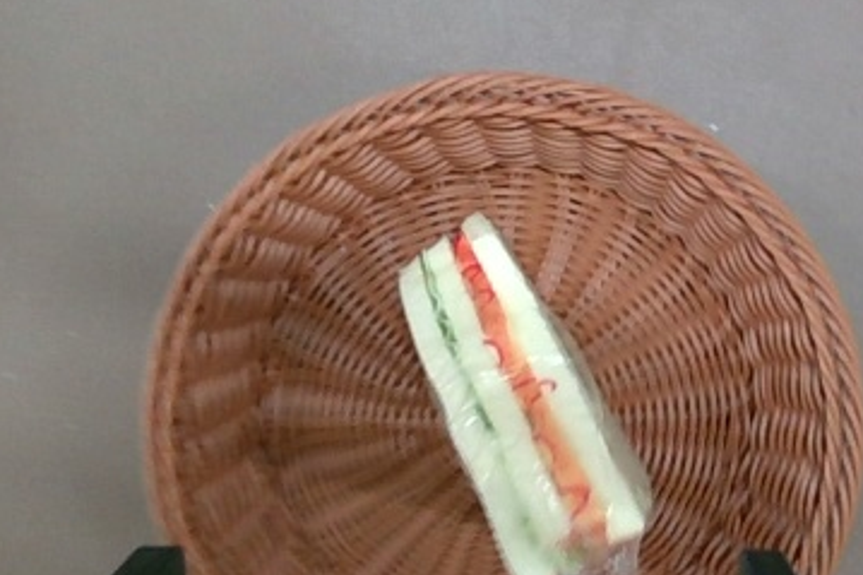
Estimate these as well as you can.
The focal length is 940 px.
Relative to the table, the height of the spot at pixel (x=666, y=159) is 5.1 centimeters.
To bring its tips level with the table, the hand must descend 26.4 centimeters.
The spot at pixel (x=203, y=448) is 3.7 centimeters above the table.
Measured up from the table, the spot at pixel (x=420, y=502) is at 1.6 centimeters.
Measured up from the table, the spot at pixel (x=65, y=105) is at 0.0 centimeters.
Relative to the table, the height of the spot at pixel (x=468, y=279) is 5.2 centimeters.
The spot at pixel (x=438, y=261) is 4.1 centimeters above the table.
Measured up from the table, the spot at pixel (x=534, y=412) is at 9.8 centimeters.
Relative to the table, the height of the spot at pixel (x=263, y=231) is 4.4 centimeters.
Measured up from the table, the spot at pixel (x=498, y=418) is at 9.5 centimeters.
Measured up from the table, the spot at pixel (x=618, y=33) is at 0.0 centimeters.
